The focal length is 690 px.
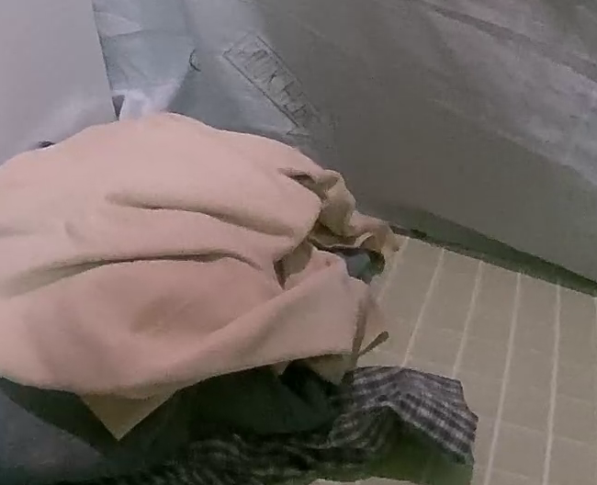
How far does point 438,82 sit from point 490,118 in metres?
0.05

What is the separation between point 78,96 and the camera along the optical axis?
2.032 feet

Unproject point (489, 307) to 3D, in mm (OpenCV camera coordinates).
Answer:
(158, 50, 547)

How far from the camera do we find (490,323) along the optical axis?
526 mm

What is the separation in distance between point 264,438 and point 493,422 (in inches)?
6.23

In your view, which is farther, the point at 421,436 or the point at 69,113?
the point at 69,113

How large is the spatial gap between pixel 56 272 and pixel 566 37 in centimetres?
40.8

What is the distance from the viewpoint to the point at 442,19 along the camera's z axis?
1.722ft

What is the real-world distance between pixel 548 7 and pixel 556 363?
27.4 centimetres

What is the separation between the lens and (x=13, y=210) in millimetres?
401

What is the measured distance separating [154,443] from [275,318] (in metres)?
0.09

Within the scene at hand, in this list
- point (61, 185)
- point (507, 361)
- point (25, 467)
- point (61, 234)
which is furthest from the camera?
point (507, 361)

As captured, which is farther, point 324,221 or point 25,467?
point 324,221

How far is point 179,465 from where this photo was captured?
34.1 cm

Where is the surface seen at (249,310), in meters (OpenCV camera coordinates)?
(-0.025, 0.034, 0.341)

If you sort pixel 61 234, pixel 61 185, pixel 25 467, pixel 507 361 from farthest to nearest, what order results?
pixel 507 361 > pixel 61 185 > pixel 61 234 > pixel 25 467

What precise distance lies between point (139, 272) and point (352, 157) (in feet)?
1.09

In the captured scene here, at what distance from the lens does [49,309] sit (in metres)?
0.32

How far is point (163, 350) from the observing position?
0.31 metres

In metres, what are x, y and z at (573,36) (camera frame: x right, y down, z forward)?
(0.212, -0.168, 0.489)

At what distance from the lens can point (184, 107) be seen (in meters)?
0.67

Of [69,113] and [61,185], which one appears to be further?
[69,113]

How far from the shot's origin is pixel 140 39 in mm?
647
